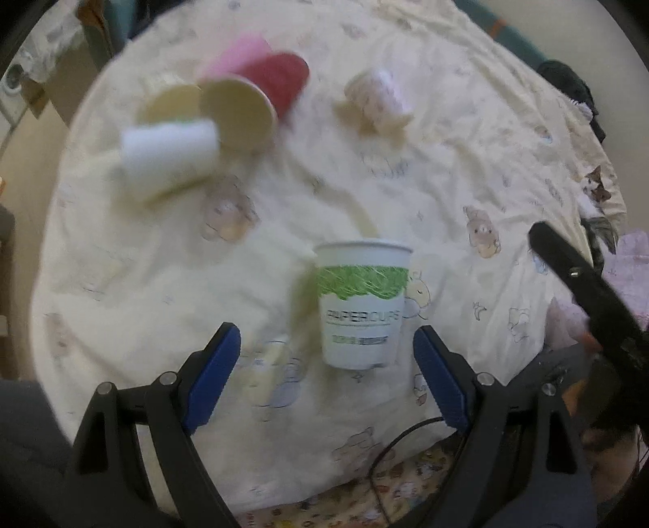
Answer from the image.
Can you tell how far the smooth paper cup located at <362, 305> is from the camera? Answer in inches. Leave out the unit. 5.8
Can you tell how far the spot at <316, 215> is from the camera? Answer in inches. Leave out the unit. 8.7
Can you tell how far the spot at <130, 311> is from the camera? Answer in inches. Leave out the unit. 5.8
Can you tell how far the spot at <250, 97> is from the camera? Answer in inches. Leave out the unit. 6.5
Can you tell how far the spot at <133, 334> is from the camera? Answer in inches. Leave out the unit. 5.2
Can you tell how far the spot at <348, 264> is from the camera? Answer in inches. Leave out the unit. 5.9
